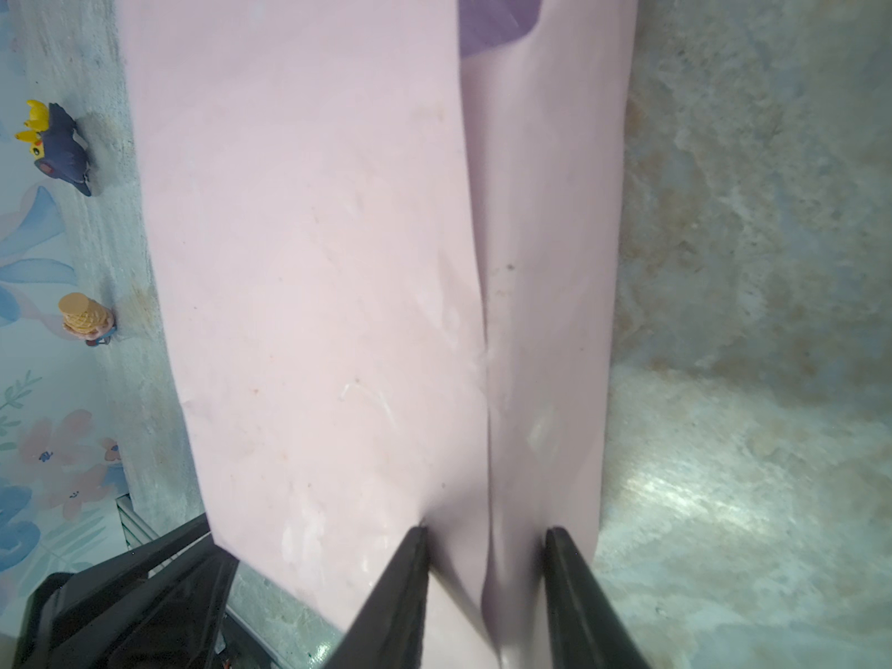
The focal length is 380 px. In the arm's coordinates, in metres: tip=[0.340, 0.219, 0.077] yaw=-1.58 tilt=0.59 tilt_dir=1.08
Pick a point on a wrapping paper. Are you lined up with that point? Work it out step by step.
Wrapping paper: pixel (383, 196)
Going straight down, the gripper lands at: (494, 548)
Offset right in the picture ~ -0.017 m
Offset up in the picture ~ 0.079 m
Picture right, in the arm's axes = (cos(yaw), sin(yaw)) = (cos(-1.58), sin(-1.58)) = (-0.009, -1.000)
Picture up, in the arm's axes = (-sin(yaw), cos(yaw)) = (1.000, -0.009)
Move = offset right * picture right + offset up * picture up = -0.017 * (-0.009, -1.000) + 0.079 * (1.000, -0.009) = (0.079, 0.016) m
Target = tip + move = (0.340, 0.219) + (0.079, 0.016) = (0.419, 0.235) m
Distance to move = sqrt(0.079**2 + 0.016**2) = 0.081 m
Lined up (within 0.02 m)? 0.081 >= 0.02, so no
